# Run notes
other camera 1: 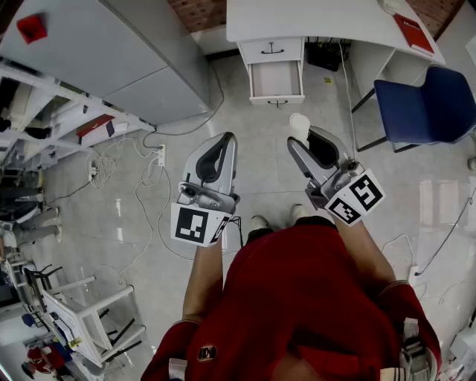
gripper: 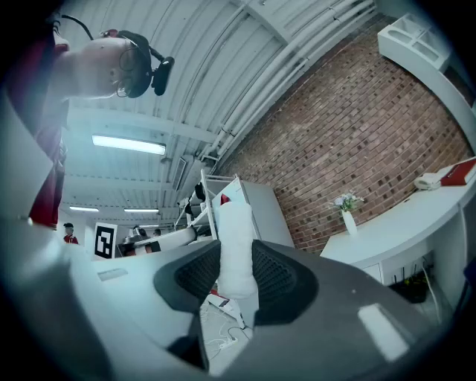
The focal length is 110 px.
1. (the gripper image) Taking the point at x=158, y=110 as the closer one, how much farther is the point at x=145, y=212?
2.18 metres
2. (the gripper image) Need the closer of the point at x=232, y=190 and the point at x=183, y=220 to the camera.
the point at x=232, y=190
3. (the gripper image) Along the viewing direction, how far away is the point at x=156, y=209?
3.58 metres
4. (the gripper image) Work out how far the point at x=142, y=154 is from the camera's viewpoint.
1.90 metres
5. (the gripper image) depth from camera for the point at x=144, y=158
2.02 metres
